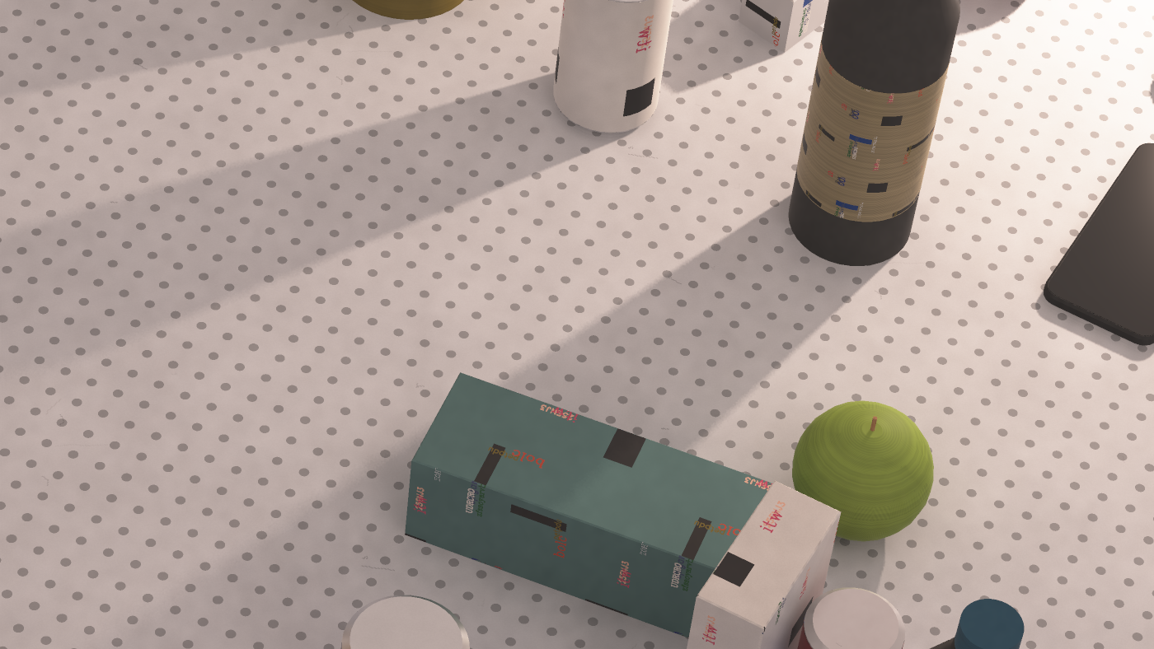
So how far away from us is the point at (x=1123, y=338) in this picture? 233 cm
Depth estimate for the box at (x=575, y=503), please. 212 cm
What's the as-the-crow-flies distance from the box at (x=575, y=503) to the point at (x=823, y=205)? 30 cm
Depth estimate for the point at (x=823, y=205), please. 232 cm
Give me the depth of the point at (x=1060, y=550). 222 cm
